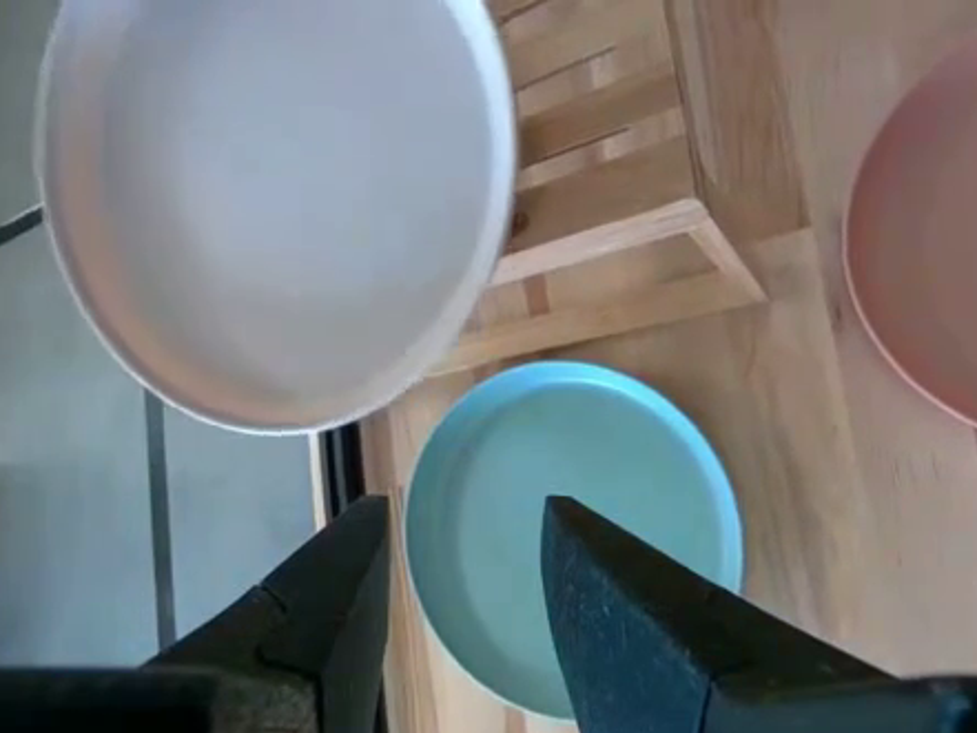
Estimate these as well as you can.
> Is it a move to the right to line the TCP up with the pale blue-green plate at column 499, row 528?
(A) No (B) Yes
B
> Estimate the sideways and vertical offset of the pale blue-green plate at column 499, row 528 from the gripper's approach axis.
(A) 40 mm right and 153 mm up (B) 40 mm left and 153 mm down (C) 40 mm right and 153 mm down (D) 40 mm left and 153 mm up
C
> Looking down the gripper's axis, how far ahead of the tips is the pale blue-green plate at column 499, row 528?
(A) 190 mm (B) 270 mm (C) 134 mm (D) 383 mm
B
